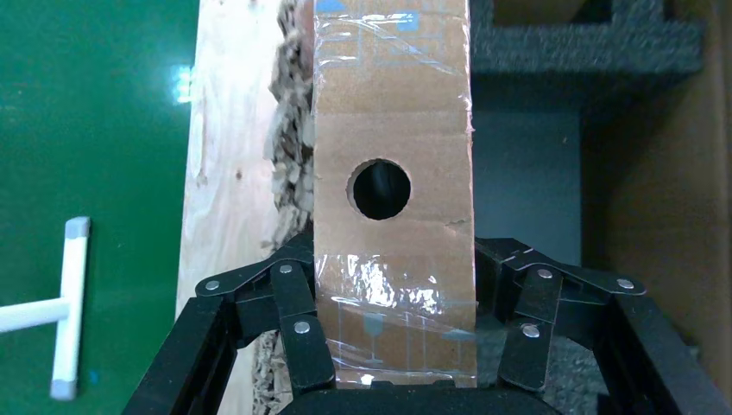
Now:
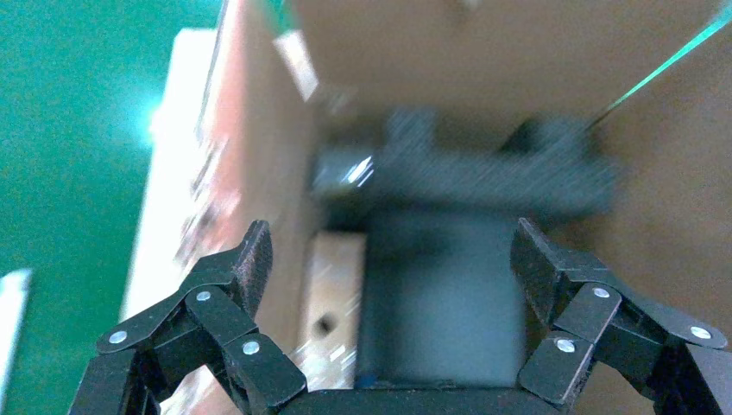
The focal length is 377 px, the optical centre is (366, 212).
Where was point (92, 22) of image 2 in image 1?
out of view
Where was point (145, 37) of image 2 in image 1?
out of view
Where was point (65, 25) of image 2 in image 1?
out of view
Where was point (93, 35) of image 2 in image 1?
out of view
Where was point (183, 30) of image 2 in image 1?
out of view
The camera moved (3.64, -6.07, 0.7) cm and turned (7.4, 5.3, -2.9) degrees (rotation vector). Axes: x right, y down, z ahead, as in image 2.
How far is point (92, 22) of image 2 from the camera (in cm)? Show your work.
Same point in image 1: out of view, so can't triangulate
Depth ≈ 44.7 cm
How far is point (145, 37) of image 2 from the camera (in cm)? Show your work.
Same point in image 1: out of view, so can't triangulate
Depth ≈ 45.5 cm
